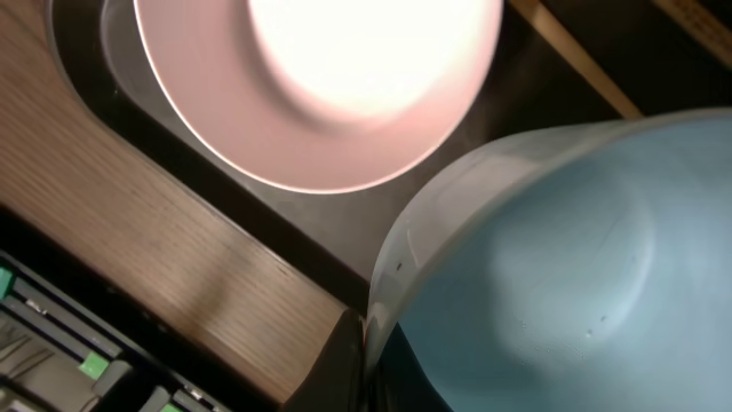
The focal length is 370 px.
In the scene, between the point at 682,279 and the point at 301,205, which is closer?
the point at 682,279

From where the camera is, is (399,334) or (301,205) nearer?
(399,334)

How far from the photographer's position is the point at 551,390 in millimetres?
127

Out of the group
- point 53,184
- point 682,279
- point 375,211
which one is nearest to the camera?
point 682,279

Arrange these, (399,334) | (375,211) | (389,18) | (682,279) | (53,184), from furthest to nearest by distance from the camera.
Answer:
(53,184) > (375,211) > (389,18) > (682,279) > (399,334)

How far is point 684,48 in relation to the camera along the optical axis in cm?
14.2

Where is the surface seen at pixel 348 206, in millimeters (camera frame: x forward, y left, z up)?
(192, 7, -1)

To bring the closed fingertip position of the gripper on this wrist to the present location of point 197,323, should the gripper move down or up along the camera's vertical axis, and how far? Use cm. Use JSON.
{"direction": "down", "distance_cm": 4.4}

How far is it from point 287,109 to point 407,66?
0.058 m

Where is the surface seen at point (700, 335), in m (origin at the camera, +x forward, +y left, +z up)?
(0.109, -0.100, -0.039)

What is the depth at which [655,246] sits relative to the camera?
11.3cm

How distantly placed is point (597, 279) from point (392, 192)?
0.311ft

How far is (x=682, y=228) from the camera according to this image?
0.106 m

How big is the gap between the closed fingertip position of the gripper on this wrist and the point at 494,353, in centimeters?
5.8

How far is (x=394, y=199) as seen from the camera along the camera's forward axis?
0.612ft

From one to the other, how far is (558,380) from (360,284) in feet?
0.350

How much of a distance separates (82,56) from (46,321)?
17.9 centimetres

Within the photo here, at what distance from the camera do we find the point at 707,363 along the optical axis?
0.109 meters

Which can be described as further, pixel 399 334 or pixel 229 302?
pixel 229 302

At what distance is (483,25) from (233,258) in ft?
0.581

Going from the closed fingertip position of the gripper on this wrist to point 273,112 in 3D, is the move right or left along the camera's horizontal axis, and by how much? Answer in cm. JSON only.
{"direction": "left", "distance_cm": 4.0}

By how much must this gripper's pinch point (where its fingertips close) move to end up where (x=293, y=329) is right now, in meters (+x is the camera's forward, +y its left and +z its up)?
(0.138, 0.043, -0.043)

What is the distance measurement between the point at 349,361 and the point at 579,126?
136mm

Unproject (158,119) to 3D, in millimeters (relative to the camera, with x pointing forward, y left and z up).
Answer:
(190, 105, 44)

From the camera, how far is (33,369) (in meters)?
0.266

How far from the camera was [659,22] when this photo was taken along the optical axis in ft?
0.461

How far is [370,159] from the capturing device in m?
0.151
